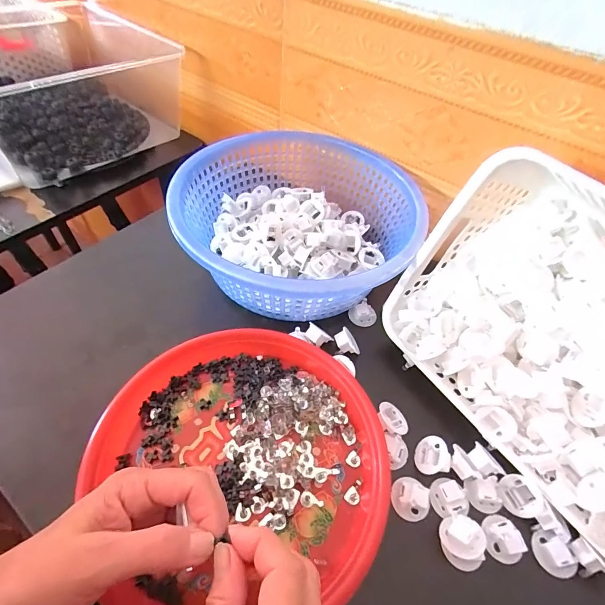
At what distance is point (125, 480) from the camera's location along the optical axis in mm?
206

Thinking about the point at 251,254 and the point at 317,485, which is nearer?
the point at 317,485

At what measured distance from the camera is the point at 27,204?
49.7cm

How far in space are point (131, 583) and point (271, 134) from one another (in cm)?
48.1

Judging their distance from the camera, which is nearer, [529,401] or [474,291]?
[529,401]

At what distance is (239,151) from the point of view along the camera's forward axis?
18.19 inches

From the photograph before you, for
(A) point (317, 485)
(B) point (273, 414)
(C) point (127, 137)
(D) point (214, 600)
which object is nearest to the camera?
(D) point (214, 600)

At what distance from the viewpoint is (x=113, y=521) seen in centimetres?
19.5

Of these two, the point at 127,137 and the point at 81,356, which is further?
the point at 127,137

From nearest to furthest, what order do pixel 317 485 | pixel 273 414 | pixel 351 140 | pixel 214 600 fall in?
pixel 214 600 → pixel 317 485 → pixel 273 414 → pixel 351 140

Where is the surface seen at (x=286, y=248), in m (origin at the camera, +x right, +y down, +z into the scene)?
(-0.019, -0.064, 0.425)

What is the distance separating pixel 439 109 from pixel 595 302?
0.829 feet

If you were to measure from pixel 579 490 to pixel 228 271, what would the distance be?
0.34 meters

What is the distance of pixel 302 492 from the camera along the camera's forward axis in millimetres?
297

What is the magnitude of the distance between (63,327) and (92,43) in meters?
0.59

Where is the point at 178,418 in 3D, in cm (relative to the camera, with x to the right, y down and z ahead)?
(-11.4, 10.7, 32.9)

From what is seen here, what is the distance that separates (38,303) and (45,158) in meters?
0.24

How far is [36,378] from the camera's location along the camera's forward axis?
1.141 ft

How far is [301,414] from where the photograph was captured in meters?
0.34

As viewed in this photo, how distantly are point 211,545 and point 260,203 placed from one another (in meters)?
0.40

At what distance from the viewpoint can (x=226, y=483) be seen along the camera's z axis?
0.29 meters

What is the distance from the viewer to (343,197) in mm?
511

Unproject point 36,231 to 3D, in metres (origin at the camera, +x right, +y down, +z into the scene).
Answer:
(-0.356, -0.095, 0.475)
